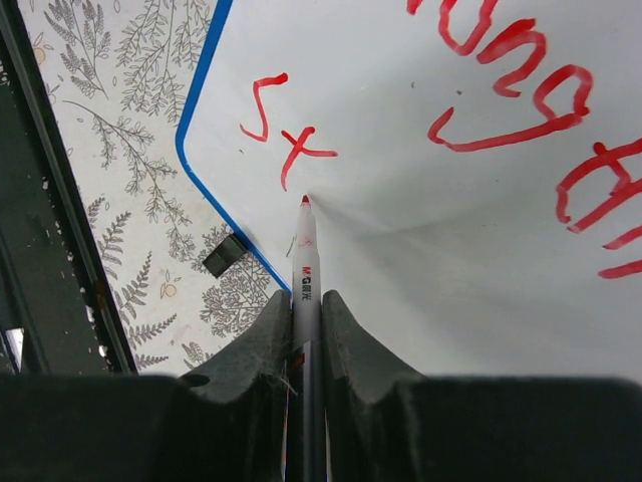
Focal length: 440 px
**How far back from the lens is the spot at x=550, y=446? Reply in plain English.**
It's 3cm away.

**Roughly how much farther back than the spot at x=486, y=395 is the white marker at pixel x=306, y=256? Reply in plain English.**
The white marker at pixel x=306, y=256 sits 12cm further back.

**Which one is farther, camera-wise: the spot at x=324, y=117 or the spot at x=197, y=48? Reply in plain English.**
The spot at x=197, y=48 is farther.

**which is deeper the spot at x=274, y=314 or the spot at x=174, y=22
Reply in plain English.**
That would be the spot at x=174, y=22.

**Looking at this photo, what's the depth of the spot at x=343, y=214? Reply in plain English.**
About 18cm.

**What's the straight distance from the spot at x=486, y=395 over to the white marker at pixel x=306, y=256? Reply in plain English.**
Straight line: 13cm.

